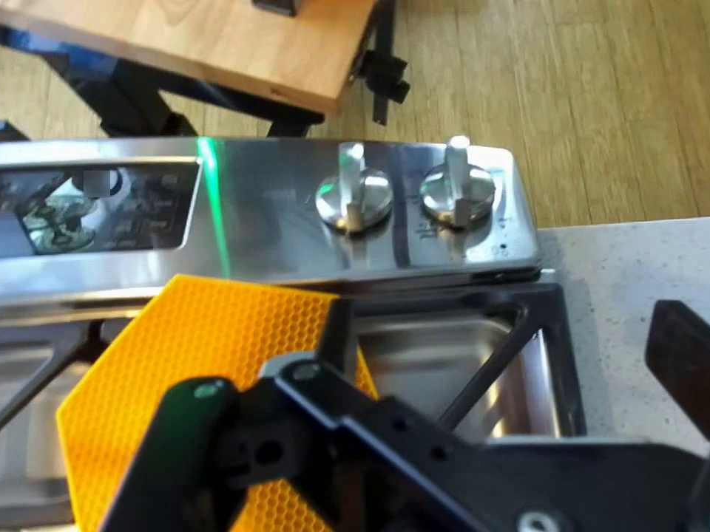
Q: Work out how far point x=370, y=160 is from the camera's viewpoint.
A: approximately 14.8 inches
Q: Work out how far point x=515, y=115 is from the camera's viewpoint.
A: approximately 49.3 inches
Q: Work out how far point x=152, y=213 is from the camera's viewpoint.
A: approximately 14.7 inches
Q: Work out how far point x=484, y=83 is from the camera's viewpoint.
A: approximately 50.3 inches
Q: Work out how far point x=347, y=210 is from the camera's viewpoint.
A: approximately 13.3 inches
Q: Work out how far point x=390, y=414 is from the camera's viewpoint.
A: approximately 3.7 inches
Q: Point x=152, y=213 from point x=547, y=81, distance?
A: approximately 45.6 inches
